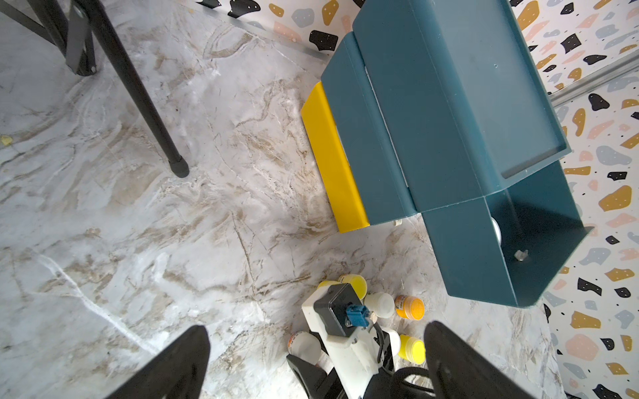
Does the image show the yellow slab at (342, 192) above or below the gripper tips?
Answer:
above
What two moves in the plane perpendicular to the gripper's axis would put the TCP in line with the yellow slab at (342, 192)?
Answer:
right: 3.9 cm, down: 3.7 cm
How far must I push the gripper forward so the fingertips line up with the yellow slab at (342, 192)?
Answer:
about 23.4 cm
